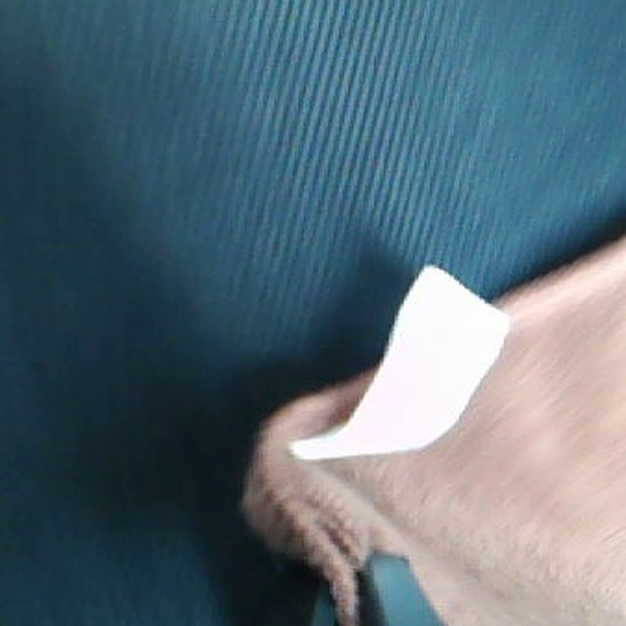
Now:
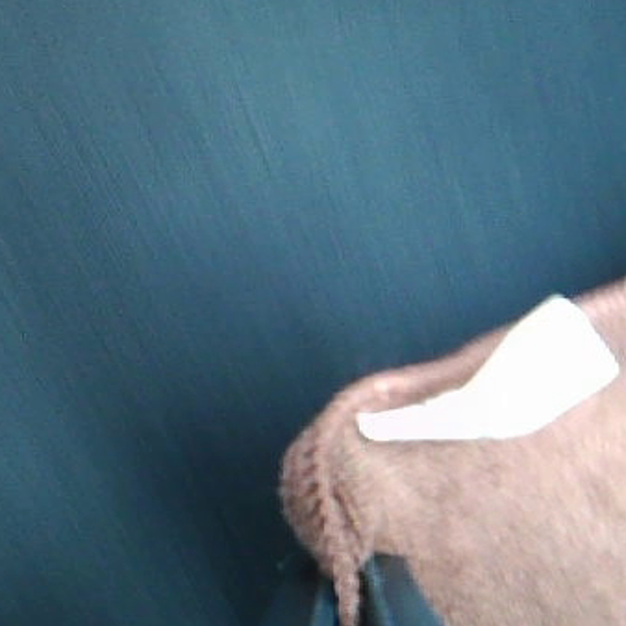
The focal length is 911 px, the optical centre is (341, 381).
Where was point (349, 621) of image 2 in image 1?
moved
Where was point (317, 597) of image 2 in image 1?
on the gripper
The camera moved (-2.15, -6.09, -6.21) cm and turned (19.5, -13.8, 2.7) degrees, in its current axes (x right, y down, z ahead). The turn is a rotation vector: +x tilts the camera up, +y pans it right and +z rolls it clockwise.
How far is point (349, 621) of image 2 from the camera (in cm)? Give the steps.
Match in image 1: it moved, so can't triangulate
Estimated depth ~ 10.4 cm
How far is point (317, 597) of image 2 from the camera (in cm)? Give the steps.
Match in image 1: it moves with the camera, so can't triangulate
Estimated depth ~ 10.2 cm
